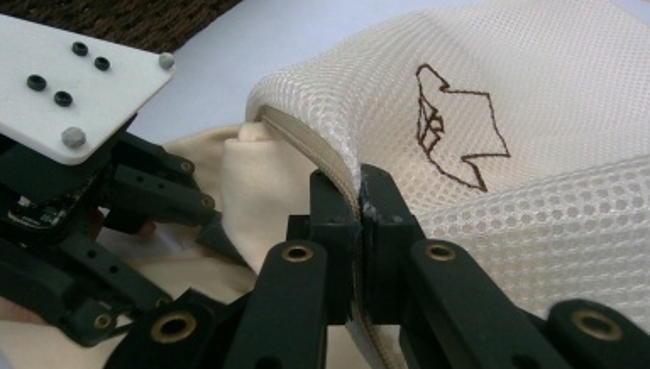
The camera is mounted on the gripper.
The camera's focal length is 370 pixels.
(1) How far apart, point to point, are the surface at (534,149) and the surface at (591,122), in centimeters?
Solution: It's about 4.9 centimeters.
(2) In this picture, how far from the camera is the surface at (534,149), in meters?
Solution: Estimated at 0.225 meters.
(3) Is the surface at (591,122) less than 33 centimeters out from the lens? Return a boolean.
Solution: True
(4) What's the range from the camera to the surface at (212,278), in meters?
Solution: About 0.208 meters from the camera.
